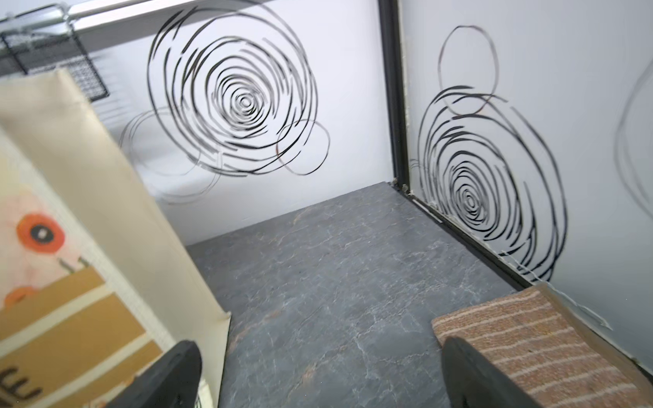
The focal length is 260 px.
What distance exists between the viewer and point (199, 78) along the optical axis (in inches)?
19.45

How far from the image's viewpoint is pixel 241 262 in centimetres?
47.6

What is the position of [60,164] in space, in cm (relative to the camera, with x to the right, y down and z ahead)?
(-20.6, -2.8, 19.4)

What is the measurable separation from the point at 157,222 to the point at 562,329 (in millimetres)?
408

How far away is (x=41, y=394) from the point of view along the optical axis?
0.184 metres

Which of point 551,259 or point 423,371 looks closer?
point 423,371

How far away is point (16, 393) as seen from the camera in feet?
0.577

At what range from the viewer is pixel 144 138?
515mm

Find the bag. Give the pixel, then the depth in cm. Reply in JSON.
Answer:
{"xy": [38, 253], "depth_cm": 16.8}

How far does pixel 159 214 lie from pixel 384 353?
10.98 inches

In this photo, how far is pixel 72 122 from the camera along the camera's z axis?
0.700 ft

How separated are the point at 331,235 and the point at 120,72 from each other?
0.477 meters

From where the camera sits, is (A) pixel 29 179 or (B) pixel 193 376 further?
(A) pixel 29 179

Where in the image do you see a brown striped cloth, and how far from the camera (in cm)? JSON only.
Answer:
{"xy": [538, 334], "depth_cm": 24.1}

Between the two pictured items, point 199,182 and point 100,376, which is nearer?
point 100,376

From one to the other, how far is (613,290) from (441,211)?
292 millimetres

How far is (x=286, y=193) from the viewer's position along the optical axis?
61.0 cm

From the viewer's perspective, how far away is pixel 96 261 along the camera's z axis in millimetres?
184

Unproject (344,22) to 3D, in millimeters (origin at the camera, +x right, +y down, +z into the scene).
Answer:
(35, -327, 502)
